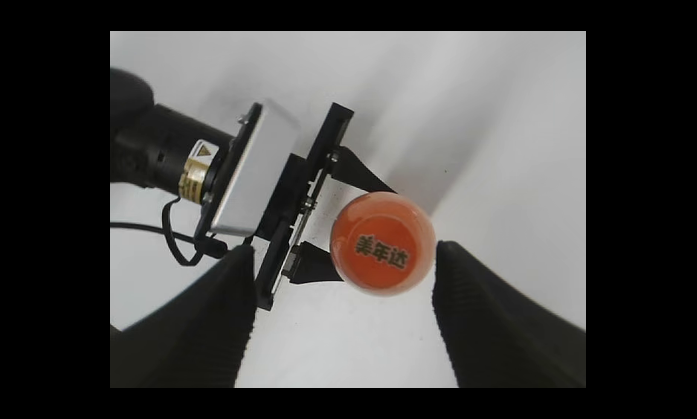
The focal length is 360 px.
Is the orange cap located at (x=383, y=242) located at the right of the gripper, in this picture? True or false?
True.

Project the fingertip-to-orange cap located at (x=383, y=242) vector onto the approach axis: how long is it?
0.031 meters.

